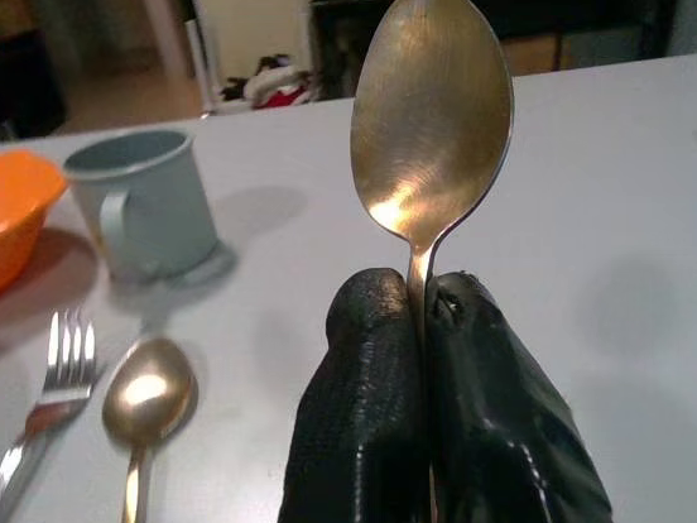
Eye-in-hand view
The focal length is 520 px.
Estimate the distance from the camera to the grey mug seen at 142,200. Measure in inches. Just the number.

12.0

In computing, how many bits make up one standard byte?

Eight bits

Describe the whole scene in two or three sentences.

A pair of black gripper fingers holds a piece of metal cutlery upright above a pale tabletop. On the left side of the table are more cutlery, a grey-blue mug and part of an orange bowl-like object. The background is blurry, with some red and white items in a pile beyond the table.

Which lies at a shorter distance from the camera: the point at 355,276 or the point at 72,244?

point at 355,276

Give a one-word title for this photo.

Cutlery

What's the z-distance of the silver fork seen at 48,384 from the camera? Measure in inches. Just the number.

10.2

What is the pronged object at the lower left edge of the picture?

A fork

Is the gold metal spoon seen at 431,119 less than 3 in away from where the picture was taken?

No.

